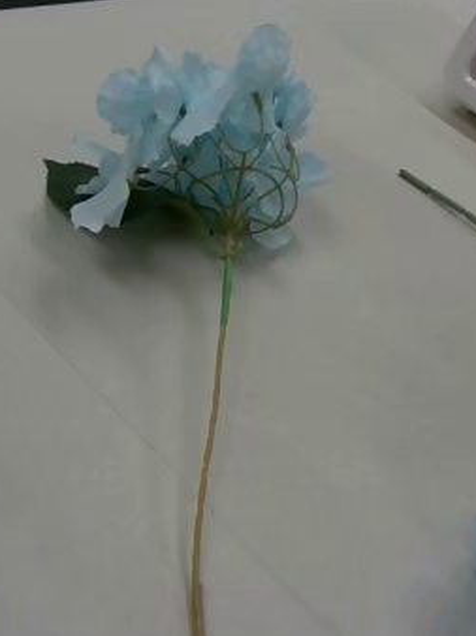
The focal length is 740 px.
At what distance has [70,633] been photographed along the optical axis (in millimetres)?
275

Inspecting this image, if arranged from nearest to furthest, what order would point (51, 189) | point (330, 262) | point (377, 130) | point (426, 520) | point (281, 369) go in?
point (426, 520) → point (281, 369) → point (51, 189) → point (330, 262) → point (377, 130)

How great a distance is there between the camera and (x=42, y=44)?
535 millimetres

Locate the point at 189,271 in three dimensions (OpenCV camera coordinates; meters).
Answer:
(-0.027, -0.027, 0.421)

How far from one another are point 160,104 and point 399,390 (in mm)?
201

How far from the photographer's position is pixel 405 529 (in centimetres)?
35.0

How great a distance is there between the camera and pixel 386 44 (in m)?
0.75

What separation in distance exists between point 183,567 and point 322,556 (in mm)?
63

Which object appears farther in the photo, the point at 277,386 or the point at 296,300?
the point at 296,300

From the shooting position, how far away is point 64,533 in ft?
0.98

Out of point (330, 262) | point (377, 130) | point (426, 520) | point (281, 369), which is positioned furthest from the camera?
point (377, 130)

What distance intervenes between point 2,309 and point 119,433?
85mm

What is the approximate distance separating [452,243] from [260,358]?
214 mm

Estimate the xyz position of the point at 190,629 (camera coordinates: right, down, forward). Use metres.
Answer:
(-0.017, 0.118, 0.289)

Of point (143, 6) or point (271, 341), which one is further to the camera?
point (143, 6)

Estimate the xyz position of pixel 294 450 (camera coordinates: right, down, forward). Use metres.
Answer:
(0.028, 0.064, 0.360)

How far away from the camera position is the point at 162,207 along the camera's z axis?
1.483ft

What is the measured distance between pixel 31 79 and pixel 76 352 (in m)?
0.23

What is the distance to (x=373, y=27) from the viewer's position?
2.544 feet

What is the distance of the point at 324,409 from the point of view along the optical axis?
0.38 m

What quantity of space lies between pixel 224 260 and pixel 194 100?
0.09 m

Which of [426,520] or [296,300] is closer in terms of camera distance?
[426,520]

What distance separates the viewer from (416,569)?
1.105ft
